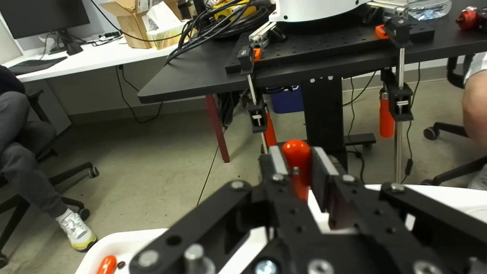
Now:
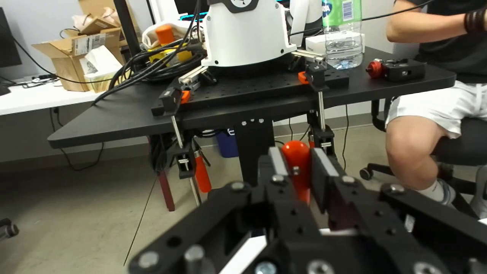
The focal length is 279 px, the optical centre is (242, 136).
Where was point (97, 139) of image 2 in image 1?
[177, 96]
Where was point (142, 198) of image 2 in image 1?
[199, 149]
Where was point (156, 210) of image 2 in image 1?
[212, 161]
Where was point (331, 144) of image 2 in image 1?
[408, 102]
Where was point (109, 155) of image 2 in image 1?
[168, 109]
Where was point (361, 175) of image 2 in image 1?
[425, 135]
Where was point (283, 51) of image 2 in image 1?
[358, 2]
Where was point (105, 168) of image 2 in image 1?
[166, 121]
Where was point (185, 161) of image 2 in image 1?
[258, 117]
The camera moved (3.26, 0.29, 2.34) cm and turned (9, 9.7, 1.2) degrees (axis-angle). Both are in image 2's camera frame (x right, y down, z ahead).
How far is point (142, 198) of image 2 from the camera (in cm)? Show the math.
In image 1: (199, 149)
Lens distortion: small
Without the rotation = (199, 149) rotated by (-9, -9.7, -1.2) degrees = (148, 197)
Shift in x = 148 - 142 = 6 px, too small to triangulate
Depth ≈ 163.1 cm
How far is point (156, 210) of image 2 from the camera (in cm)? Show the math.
In image 1: (212, 161)
Lens distortion: small
Without the rotation = (212, 161) rotated by (-9, -9.7, -1.2) degrees = (162, 209)
Shift in x = 162 - 156 = 6 px, too small to triangulate
Depth ≈ 150.8 cm
